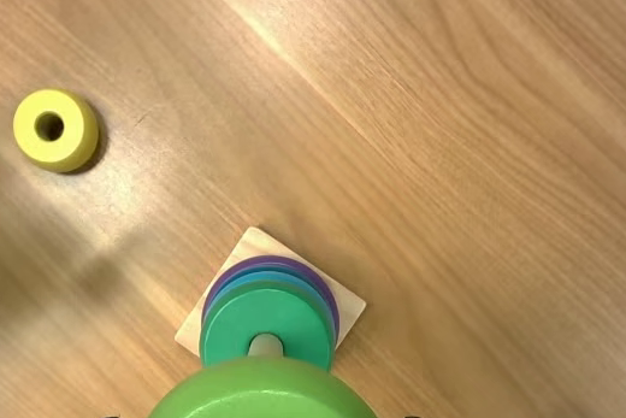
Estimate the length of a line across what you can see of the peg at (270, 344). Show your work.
Physical size ~ 1.4 cm
Edges: (251, 344), (282, 345)
Apparent size = sqrt((282 - 251)**2 + (345 - 344)**2) = 31 px
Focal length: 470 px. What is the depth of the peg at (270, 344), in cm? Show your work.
Depth = focal length * physical size / apparent size = 470 * 1.4 / 31 = 21.2 cm
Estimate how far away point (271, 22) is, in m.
0.286
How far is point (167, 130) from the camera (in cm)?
29.2
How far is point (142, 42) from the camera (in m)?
0.289
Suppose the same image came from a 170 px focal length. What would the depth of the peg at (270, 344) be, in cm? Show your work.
Depth = focal length * physical size / apparent size = 170 * 1.4 / 31 = 7.7 cm
